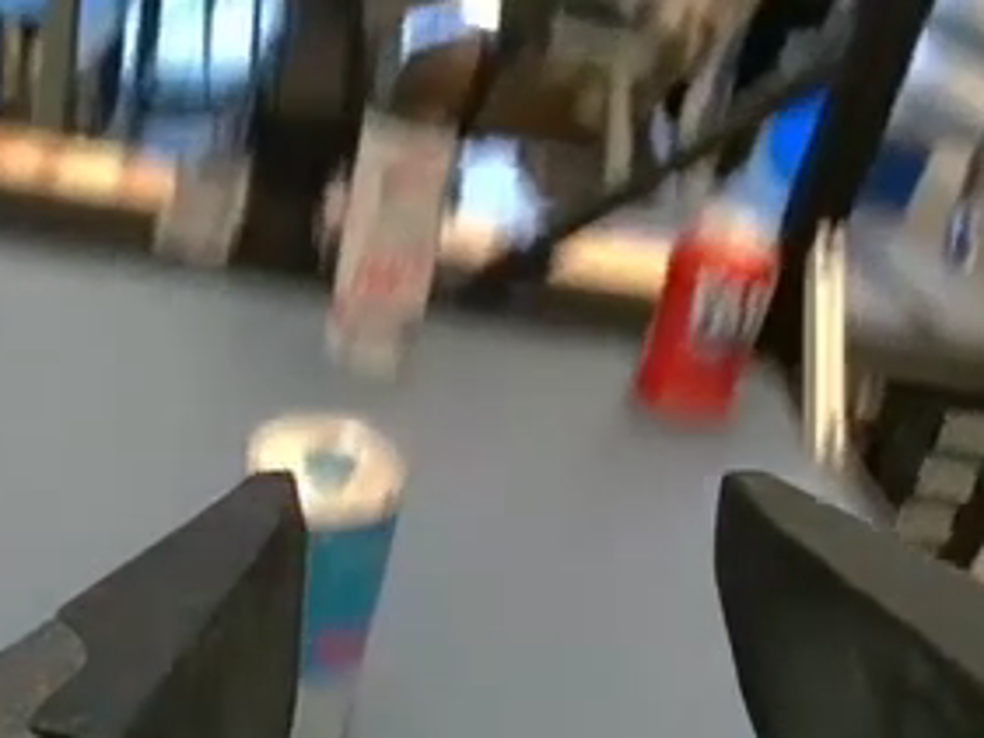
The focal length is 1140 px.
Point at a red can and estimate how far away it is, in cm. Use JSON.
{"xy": [712, 309], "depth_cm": 71.6}
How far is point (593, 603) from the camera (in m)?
0.571
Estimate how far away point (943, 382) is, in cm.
88.8
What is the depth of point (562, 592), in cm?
57.4
